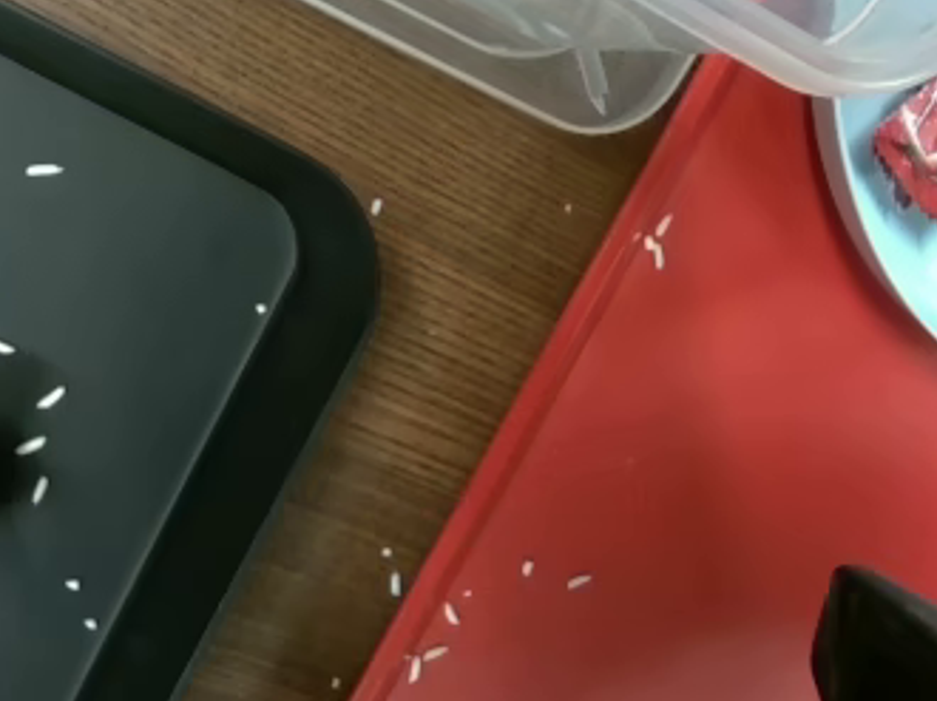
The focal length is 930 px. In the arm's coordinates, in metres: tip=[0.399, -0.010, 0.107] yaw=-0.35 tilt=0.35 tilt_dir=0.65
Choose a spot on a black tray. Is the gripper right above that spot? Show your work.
Black tray: at (149, 316)
Going straight down, the gripper lands at: (273, 358)
Error right in the picture ~ -0.026 m
Error up in the picture ~ 0.010 m
Picture right, in the arm's axes = (cos(yaw), sin(yaw)) = (cos(-0.35), sin(-0.35)) = (0.939, -0.343)
Picture up, in the arm's axes = (-sin(yaw), cos(yaw)) = (0.343, 0.939)
Move = error right * picture right + error up * picture up = -0.026 * (0.939, -0.343) + 0.010 * (0.343, 0.939) = (-0.021, 0.018) m
New position = tip + move = (0.399, -0.010) + (-0.021, 0.018) = (0.378, 0.008) m
Length of the move = sqrt((-0.021)**2 + 0.018**2) = 0.028 m
Lined up (within 0.02 m)? 0.028 >= 0.02, so no
